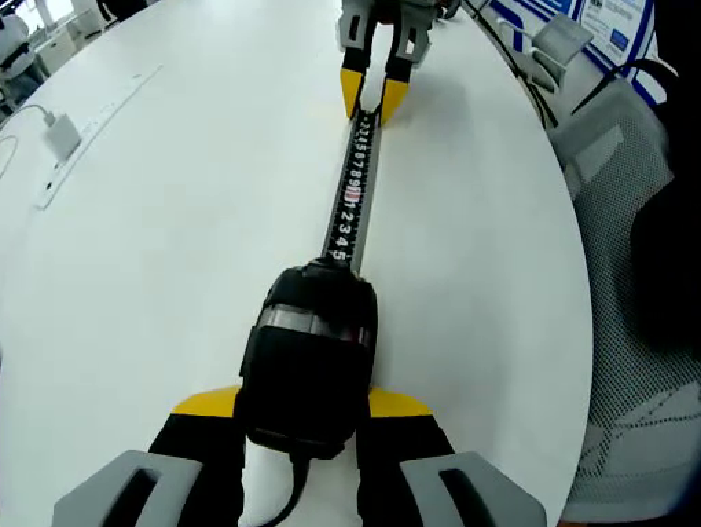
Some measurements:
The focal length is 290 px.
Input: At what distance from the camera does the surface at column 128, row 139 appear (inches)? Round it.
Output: 10
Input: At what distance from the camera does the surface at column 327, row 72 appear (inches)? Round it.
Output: 12
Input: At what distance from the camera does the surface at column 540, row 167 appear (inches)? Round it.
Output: 11
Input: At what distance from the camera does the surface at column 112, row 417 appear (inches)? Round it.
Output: 5
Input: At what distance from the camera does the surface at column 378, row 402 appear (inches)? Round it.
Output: 4
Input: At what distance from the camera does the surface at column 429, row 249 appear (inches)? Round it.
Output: 9
